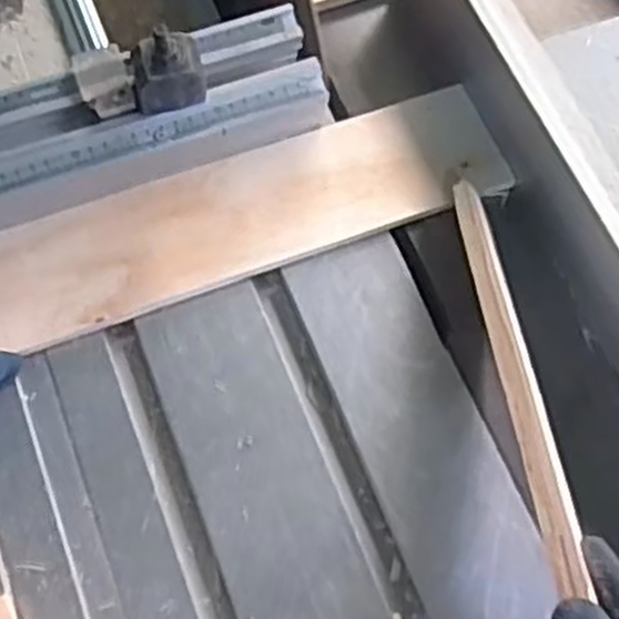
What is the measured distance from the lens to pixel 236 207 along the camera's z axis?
1.985 feet

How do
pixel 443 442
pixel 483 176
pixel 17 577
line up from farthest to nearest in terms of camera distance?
pixel 483 176 → pixel 443 442 → pixel 17 577

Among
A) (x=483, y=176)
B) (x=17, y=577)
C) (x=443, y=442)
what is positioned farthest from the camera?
(x=483, y=176)

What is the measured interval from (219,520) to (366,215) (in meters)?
0.232

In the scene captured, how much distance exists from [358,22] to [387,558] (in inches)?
16.33

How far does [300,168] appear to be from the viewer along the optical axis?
62.0 cm

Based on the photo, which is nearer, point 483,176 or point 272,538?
point 272,538

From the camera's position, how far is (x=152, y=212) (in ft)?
1.947

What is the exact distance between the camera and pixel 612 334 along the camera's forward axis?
591mm

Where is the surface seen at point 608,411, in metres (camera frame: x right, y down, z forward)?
(0.194, 0.065, 0.587)

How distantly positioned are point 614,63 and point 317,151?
0.223 m

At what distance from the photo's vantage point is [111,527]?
1.750ft

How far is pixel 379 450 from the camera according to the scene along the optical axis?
1.872 ft

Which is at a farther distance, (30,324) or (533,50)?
(533,50)

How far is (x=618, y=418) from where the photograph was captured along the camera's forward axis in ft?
1.924

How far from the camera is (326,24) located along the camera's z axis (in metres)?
0.690

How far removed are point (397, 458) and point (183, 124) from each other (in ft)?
0.859

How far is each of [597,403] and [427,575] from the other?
159 millimetres

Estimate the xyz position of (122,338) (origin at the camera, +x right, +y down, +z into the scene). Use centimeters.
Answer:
(-12.9, 2.0, 59.2)

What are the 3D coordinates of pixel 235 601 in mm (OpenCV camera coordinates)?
(-45, 174, 526)

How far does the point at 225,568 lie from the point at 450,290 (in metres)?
0.244

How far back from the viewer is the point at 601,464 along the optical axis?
22.59 inches
